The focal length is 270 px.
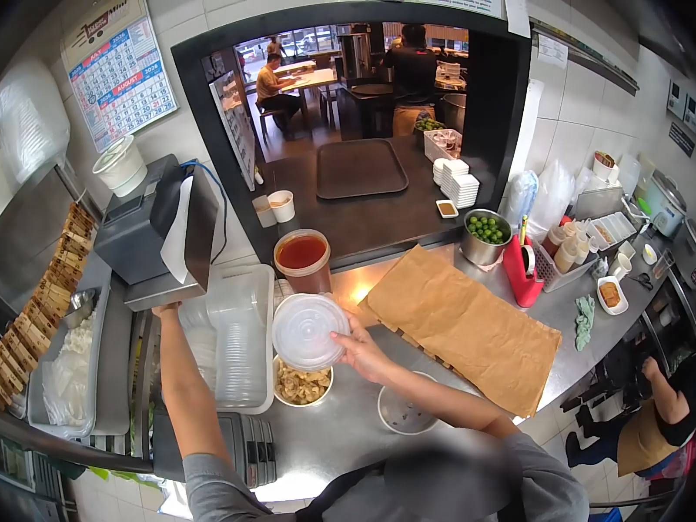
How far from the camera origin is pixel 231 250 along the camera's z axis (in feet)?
2.118

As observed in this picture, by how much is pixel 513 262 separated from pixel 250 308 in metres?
0.754

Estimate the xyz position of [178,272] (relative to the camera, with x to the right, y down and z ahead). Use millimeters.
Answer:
(-271, 17, 366)

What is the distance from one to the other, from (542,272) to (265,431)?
88.9 centimetres

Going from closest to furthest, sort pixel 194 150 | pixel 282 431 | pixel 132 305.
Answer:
pixel 132 305, pixel 194 150, pixel 282 431

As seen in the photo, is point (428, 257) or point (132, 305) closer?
point (132, 305)

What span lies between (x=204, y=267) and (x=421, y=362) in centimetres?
52.8

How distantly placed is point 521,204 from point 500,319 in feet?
1.186

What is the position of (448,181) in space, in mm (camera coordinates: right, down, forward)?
(355, -280, 872)

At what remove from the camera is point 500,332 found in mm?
619

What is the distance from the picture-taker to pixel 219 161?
0.477 metres

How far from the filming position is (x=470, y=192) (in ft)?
2.692

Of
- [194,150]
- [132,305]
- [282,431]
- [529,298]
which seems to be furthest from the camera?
[529,298]

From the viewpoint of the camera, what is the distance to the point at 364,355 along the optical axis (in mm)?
409

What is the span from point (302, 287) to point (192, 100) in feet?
1.641

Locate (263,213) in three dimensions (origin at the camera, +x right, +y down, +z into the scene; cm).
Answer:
(-28.0, -15.8, 84.7)

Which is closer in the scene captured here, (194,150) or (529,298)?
(194,150)

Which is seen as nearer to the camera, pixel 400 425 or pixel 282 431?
pixel 400 425

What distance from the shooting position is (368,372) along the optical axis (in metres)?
0.415

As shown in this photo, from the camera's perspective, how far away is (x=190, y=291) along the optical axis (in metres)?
0.390

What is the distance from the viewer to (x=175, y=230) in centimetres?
35.5

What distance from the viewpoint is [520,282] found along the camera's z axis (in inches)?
26.15

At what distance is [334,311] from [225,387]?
302mm
